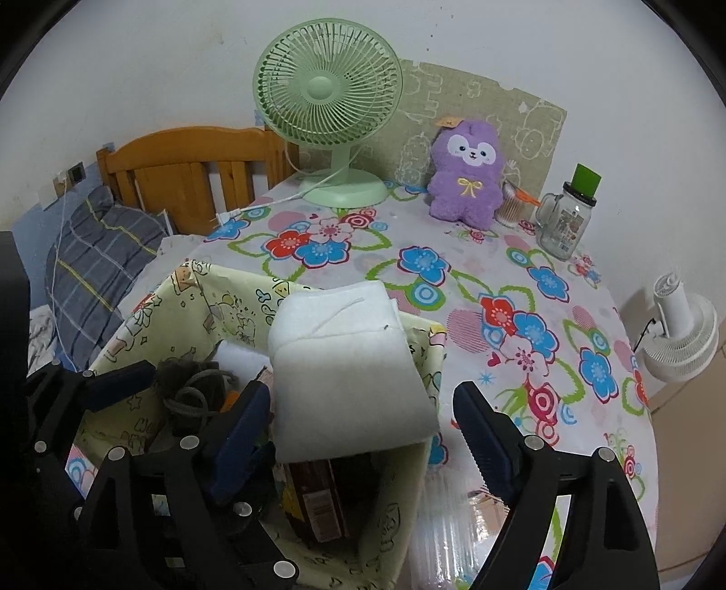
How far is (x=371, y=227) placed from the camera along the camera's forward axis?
0.422 m

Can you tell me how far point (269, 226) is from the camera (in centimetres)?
40.5

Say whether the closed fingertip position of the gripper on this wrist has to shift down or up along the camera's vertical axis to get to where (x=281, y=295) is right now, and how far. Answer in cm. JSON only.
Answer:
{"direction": "up", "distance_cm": 4.7}

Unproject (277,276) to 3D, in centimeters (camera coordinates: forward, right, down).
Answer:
(32.6, -10.1, -4.2)

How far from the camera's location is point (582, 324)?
0.315 m

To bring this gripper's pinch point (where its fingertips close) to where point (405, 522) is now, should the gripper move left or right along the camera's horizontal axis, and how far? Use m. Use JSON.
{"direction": "right", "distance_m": 0.017}

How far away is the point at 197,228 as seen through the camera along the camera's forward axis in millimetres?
772

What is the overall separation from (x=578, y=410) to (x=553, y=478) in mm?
260

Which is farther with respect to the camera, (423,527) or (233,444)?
(423,527)

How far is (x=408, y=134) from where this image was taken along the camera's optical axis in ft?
1.621

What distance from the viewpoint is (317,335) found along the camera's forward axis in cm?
13.3

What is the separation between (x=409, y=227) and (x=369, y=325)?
1.107 ft

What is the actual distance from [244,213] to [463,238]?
37.3 cm

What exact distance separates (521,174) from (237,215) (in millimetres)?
570

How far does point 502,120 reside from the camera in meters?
0.408

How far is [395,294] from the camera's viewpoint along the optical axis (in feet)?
1.048

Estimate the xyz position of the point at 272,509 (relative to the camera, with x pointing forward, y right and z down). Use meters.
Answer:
(0.146, -0.059, 0.133)

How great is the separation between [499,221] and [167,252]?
2.364 ft

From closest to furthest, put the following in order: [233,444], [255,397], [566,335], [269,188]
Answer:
1. [233,444]
2. [255,397]
3. [566,335]
4. [269,188]

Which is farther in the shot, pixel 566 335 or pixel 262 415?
pixel 566 335

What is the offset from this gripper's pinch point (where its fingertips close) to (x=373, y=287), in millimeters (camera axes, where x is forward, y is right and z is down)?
(26, 6, -50)

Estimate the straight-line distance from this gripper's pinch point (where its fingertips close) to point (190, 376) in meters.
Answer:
0.125

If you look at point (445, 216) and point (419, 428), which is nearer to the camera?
point (419, 428)

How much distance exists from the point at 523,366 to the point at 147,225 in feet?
3.364

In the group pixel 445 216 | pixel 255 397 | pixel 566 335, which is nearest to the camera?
pixel 255 397

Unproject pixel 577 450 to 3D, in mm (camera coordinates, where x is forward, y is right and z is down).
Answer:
(191, 218, 140)

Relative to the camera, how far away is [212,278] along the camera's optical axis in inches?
7.25
